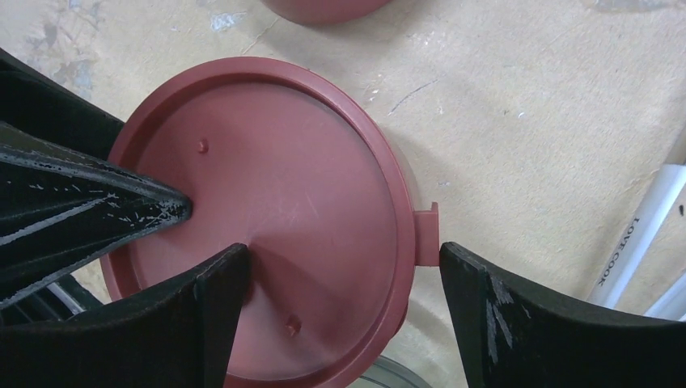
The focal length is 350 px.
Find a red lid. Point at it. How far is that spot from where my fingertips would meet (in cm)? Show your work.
Where the fingertips would meet: at (345, 261), depth ≈ 14.8 cm
Red lid: at (248, 133), depth ≈ 14.8 cm
Forward = object depth − fingertip depth = 14.8 − 14.8 = 0.0 cm
Right of the fingertips ≈ -4.1 cm
Down from the fingertips ≈ -5.4 cm
Total distance = √(forward² + right² + down²) = √(0.0² + (-4.1)² + (-5.4)²) = 6.8 cm
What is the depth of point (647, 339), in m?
0.047
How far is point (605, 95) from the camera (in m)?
0.192
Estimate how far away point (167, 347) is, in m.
0.080
